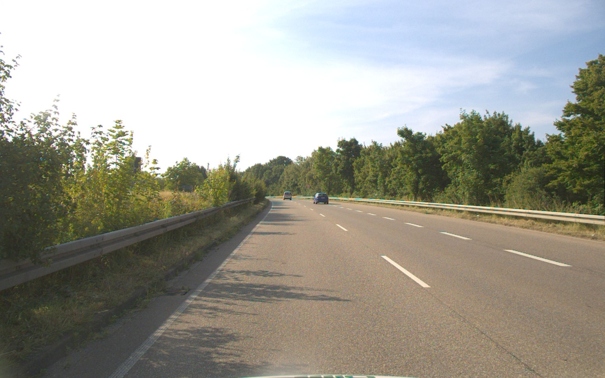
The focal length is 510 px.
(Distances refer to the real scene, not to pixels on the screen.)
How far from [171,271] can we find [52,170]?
14.2ft

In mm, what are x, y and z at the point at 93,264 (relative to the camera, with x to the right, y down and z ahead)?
(-3306, 1162, 7865)

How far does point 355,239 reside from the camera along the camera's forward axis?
16732 millimetres

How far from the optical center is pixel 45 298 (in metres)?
6.13

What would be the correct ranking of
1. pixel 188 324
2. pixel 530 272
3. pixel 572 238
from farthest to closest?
pixel 572 238 > pixel 530 272 > pixel 188 324

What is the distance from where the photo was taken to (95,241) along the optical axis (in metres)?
7.09

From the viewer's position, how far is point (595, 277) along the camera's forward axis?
9.61 metres

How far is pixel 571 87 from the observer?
28.1m

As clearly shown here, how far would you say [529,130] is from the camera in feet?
137

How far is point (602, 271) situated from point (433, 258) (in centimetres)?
349

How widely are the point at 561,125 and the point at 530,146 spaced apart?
483 inches

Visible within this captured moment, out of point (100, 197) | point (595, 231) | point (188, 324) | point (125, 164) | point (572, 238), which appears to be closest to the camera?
point (188, 324)

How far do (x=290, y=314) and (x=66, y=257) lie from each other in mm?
2881

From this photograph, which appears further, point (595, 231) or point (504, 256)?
point (595, 231)

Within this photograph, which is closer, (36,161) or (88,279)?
(36,161)

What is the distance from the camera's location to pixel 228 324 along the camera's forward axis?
18.9ft

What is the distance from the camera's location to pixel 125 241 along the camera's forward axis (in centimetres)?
864

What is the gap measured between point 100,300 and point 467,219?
84.4 ft

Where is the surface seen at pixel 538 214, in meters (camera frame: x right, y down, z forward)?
(10.11, 1.19, 22.21)

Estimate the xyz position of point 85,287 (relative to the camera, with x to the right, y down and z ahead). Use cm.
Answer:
(-309, 135, 710)

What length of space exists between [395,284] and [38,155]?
19.7 ft

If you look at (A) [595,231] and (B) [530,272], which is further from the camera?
(A) [595,231]

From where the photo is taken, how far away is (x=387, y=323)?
19.8ft
